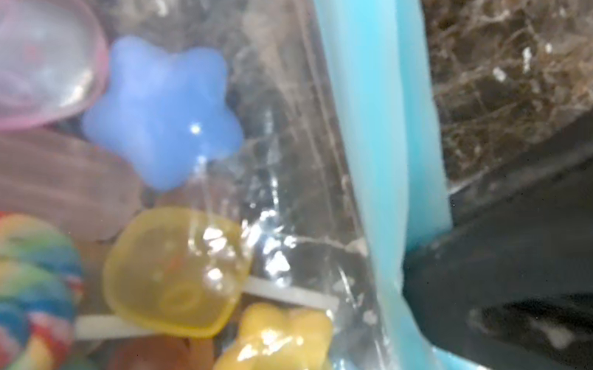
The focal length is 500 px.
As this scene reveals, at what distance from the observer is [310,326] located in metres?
0.102

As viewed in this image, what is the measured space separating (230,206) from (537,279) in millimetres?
61

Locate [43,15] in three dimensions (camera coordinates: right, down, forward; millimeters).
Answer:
(-36, -24, 85)

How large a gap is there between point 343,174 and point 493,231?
45mm

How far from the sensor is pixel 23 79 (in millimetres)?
84

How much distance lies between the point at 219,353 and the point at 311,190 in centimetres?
3.3

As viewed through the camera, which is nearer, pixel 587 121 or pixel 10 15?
pixel 587 121

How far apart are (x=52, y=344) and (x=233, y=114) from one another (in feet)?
0.142

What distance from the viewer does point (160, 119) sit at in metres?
0.089

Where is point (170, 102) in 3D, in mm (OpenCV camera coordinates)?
(-20, -13, 90)

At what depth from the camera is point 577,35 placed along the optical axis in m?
0.102

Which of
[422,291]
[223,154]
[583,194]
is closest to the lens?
[583,194]

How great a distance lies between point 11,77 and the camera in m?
0.084

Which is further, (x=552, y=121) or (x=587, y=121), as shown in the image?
(x=552, y=121)

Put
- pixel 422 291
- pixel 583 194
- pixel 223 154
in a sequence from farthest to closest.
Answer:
pixel 223 154
pixel 422 291
pixel 583 194

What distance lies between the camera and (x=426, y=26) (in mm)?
98

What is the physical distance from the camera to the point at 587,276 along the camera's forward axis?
53mm

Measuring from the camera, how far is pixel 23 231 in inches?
3.31

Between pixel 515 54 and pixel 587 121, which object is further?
pixel 515 54

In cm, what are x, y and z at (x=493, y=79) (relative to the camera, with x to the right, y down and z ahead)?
(4.3, -2.2, 10.2)

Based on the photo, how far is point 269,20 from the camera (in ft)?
0.310

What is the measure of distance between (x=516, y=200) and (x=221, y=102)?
0.056 meters

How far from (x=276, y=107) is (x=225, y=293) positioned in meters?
0.033
